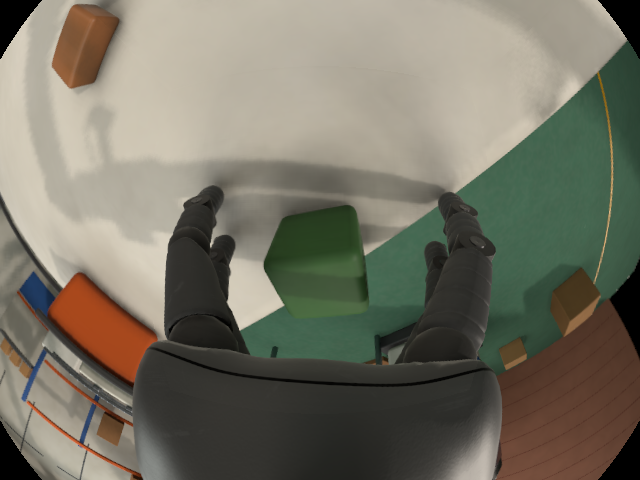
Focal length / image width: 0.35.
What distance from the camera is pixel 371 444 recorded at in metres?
0.020

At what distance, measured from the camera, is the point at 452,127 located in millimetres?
99

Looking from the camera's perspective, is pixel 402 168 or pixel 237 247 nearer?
pixel 402 168

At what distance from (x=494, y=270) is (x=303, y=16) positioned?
68.78 inches

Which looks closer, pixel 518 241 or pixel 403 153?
pixel 403 153

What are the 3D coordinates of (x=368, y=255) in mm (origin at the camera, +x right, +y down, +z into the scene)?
(277, 88, 1240)

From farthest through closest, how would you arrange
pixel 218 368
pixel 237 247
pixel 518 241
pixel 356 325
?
pixel 356 325, pixel 518 241, pixel 237 247, pixel 218 368

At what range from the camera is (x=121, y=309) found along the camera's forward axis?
278 mm

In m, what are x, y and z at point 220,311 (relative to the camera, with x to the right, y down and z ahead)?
(-0.026, 0.019, 0.052)

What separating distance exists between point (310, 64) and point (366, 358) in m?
2.459

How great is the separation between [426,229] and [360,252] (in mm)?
1146

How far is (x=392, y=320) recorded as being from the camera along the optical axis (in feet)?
5.307

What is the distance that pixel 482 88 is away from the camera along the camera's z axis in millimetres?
80

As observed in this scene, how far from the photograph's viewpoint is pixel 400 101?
3.76 inches

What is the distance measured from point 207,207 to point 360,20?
0.125 m

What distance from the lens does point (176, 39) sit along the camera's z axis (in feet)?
0.241

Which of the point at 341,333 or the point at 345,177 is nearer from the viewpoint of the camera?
the point at 345,177

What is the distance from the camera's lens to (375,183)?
4.95 inches

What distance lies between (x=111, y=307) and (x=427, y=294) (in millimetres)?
471

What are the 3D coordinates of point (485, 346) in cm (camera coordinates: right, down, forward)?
(202.9, 130.6, 195.8)

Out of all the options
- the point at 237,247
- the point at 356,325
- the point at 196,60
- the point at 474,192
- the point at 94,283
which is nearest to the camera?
the point at 196,60

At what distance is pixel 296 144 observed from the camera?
0.116m

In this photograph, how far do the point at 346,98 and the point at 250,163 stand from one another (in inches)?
2.65
